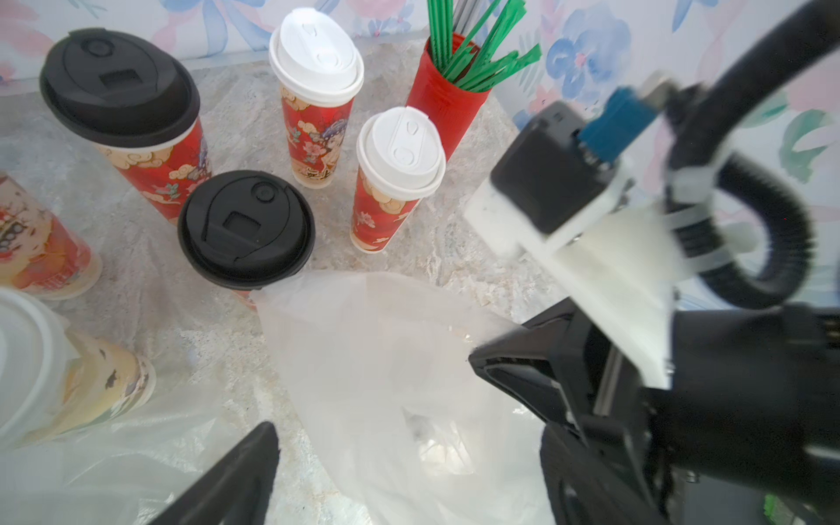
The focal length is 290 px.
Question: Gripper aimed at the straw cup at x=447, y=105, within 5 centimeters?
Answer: No.

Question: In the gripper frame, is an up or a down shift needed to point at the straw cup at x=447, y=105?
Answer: Up.

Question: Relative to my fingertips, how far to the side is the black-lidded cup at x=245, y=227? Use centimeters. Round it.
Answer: 12 centimeters left.

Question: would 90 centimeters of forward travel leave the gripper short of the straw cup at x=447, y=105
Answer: No.

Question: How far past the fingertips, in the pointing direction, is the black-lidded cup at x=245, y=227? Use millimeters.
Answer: 130 millimeters.

